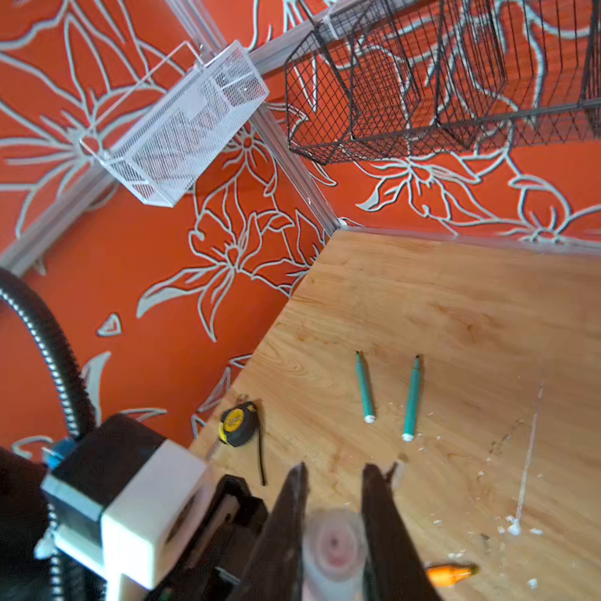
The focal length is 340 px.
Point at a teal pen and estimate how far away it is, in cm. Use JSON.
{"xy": [416, 370], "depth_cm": 52.3}
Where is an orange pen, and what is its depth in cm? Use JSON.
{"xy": [446, 574], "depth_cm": 36.5}
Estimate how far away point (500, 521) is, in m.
0.38
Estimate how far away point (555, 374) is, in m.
0.43
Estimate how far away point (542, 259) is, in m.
0.53
